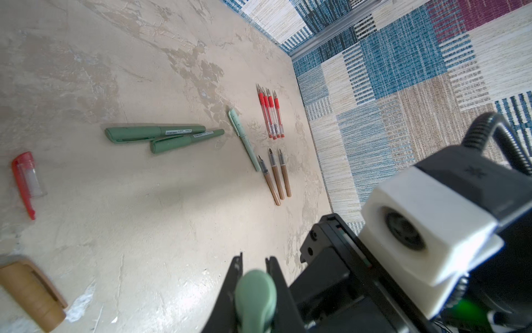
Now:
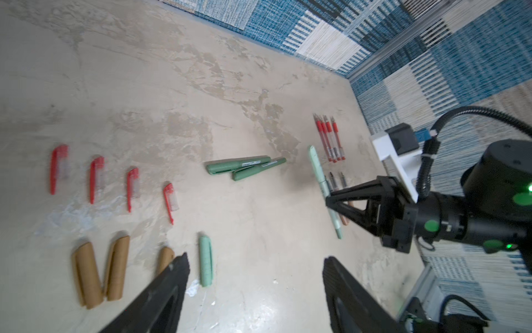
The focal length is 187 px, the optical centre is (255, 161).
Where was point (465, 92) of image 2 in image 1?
[380, 86]
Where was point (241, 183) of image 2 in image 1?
[163, 157]
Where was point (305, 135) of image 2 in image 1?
[247, 106]
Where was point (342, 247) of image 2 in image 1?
[277, 223]
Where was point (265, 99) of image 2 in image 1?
[201, 54]
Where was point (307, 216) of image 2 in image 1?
[245, 195]
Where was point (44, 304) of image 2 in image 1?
out of view
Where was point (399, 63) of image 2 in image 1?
[335, 49]
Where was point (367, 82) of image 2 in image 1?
[307, 63]
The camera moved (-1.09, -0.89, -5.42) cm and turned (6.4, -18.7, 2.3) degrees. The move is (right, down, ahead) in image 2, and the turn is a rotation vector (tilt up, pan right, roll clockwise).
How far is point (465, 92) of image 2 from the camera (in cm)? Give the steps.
In image 1: (380, 86)
Lens distortion: small, but non-square pixels can throw off triangulation
Estimated depth ≈ 57.2 cm
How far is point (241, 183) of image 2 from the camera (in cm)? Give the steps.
In image 1: (163, 157)
Lens distortion: small
Corrected for the turn = (163, 157) rotated by (-6.4, 18.7, -2.3) degrees = (231, 180)
Shift in x = 231 − 241 = -10 px
Pixels from centre = 231 − 255 = -24 px
Depth = (focal length × move right − pixels from centre × move ahead) ÷ shift = (187 × (-1.09) − (-24) × (-5.42)) ÷ (-10) = (-203.83 − 130.08) ÷ (-10) = -333.91 ÷ (-10) = 33.4 cm
